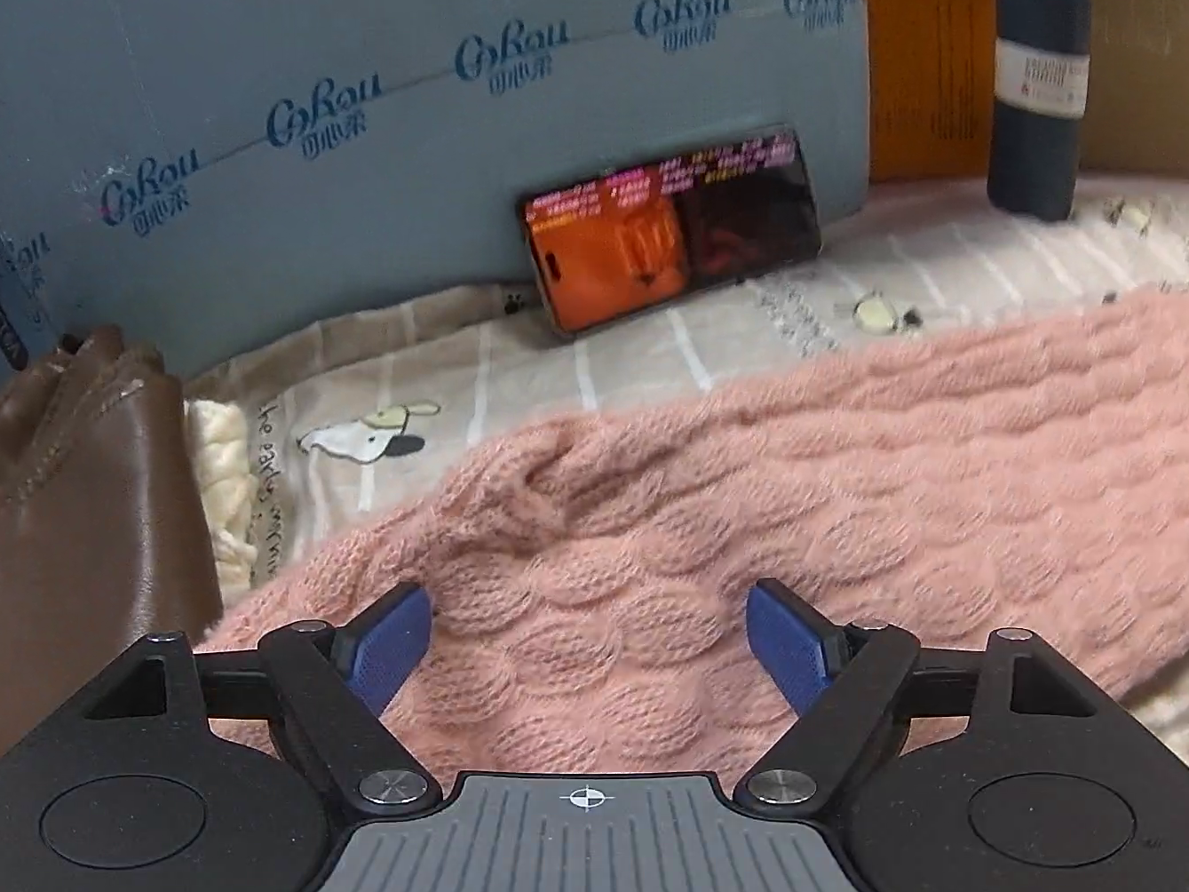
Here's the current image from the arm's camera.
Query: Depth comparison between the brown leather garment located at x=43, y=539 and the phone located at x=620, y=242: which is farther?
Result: The phone
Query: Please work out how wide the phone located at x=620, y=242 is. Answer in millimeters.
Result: 68 mm
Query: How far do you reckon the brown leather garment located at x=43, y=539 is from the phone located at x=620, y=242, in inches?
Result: 11.0 in
